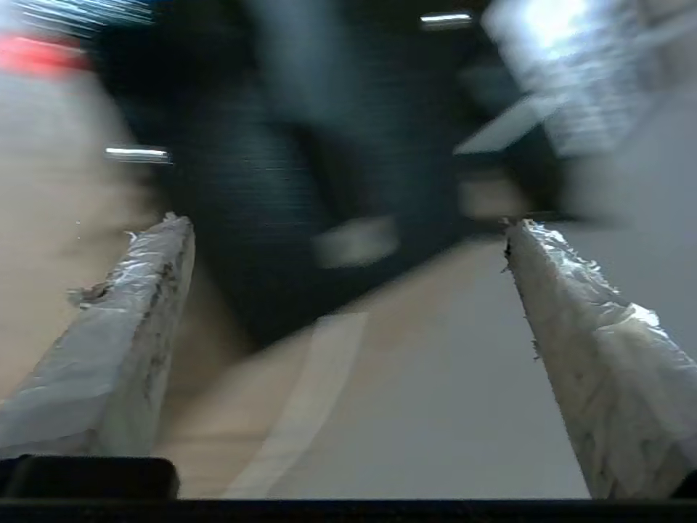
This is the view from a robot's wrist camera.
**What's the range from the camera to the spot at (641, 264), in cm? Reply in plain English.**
Measured from the camera, the spot at (641, 264) is 42.8 centimeters away.

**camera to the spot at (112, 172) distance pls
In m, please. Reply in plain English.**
The camera is separated from the spot at (112, 172) by 0.325 meters.

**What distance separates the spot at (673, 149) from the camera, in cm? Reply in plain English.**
The spot at (673, 149) sits 45.4 centimeters from the camera.

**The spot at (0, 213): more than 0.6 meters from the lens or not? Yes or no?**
no

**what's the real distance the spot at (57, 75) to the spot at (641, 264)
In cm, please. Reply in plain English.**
The vector from the spot at (57, 75) to the spot at (641, 264) has a length of 47.9 centimeters.

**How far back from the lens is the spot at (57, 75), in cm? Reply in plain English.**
The spot at (57, 75) is at a depth of 28.5 centimeters.

